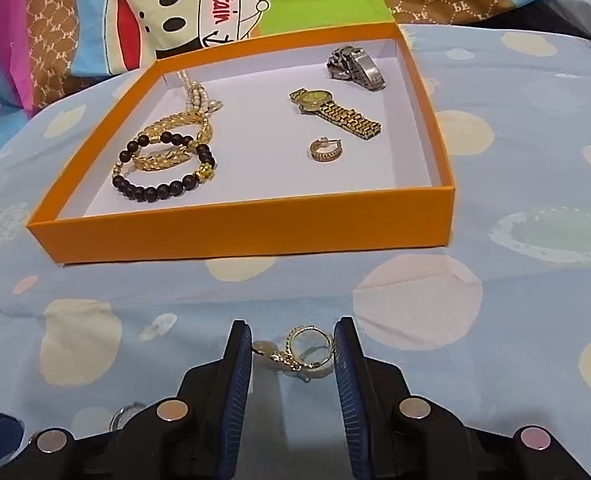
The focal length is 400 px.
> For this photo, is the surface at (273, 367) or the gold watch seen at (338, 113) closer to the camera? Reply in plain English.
For the surface at (273, 367) versus the gold watch seen at (338, 113), closer to the camera is the surface at (273, 367).
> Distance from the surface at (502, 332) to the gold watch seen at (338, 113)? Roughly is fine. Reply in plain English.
A string stretched from the gold watch seen at (338, 113) to the surface at (502, 332) would measure 6 in.
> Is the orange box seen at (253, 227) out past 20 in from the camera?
No.
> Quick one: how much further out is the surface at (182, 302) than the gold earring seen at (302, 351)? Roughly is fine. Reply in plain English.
The range offset of the surface at (182, 302) beyond the gold earring seen at (302, 351) is 1 in.
